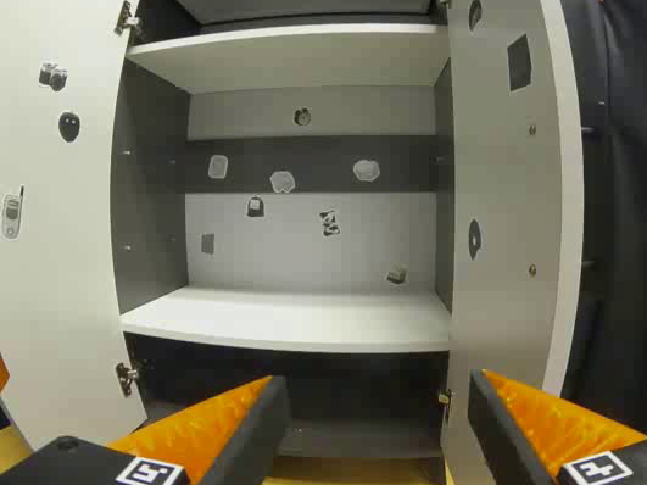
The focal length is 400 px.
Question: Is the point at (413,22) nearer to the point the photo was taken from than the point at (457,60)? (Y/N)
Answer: N

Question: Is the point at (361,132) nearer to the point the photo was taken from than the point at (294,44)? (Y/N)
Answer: N

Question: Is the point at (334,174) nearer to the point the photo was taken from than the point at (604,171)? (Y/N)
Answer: Y

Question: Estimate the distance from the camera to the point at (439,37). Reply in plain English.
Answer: Maybe 0.430 m.

